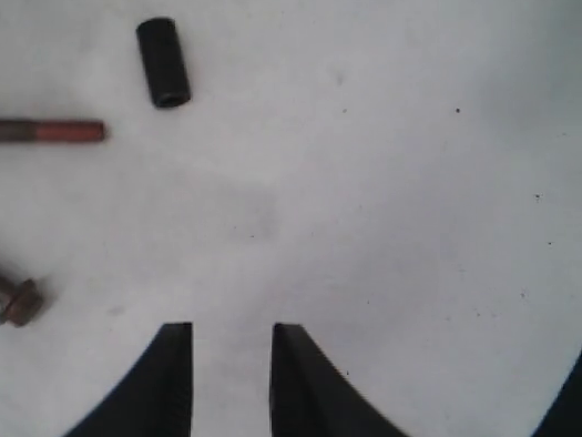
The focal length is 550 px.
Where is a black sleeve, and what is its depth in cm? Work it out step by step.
Position in the image: (164, 62)
Edge pixels: (153, 18), (173, 107)
Apparent span = √((173 − 153)² + (107 − 18)²) = 91 px
Physical span ≈ 4.1 cm
Distance = focal length × physical span / apparent span = 550 × 4.1 / 91 = 24.8 cm
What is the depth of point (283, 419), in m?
0.102
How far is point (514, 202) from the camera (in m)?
0.276
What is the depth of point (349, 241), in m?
0.262
